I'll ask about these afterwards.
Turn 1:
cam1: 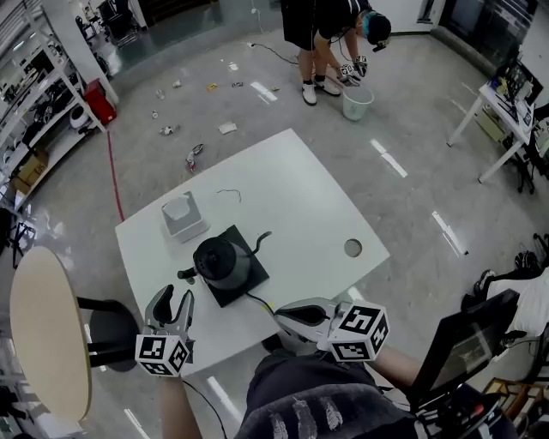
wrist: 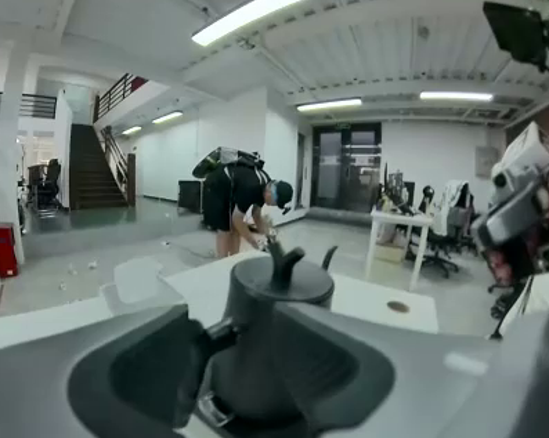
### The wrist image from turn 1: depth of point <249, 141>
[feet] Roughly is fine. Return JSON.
{"estimate_ft": 13}

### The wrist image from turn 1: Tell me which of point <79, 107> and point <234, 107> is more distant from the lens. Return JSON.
{"estimate": "point <79, 107>"}

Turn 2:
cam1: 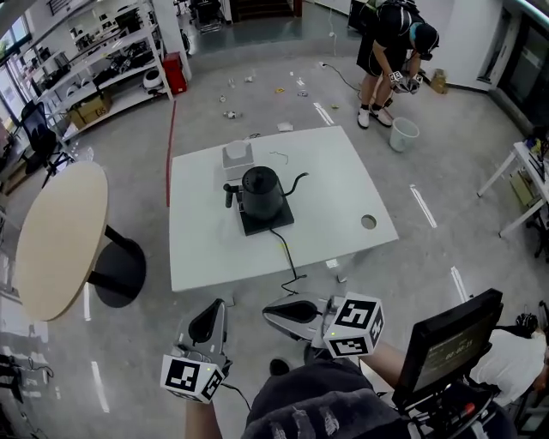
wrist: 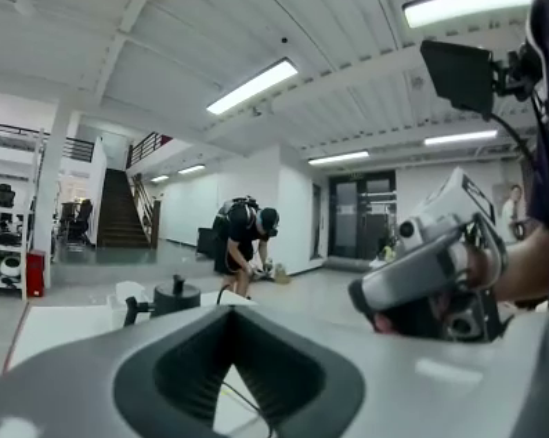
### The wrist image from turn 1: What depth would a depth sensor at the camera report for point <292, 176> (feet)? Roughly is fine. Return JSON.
{"estimate_ft": 16}

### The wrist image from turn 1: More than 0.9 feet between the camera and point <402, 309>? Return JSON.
{"estimate": true}

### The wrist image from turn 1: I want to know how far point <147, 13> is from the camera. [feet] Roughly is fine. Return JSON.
{"estimate_ft": 4}

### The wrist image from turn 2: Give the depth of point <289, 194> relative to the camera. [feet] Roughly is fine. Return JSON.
{"estimate_ft": 15}

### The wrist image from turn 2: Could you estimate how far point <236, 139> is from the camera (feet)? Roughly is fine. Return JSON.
{"estimate_ft": 13}

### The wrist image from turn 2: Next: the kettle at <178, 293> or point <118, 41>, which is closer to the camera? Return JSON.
{"estimate": "kettle at <178, 293>"}

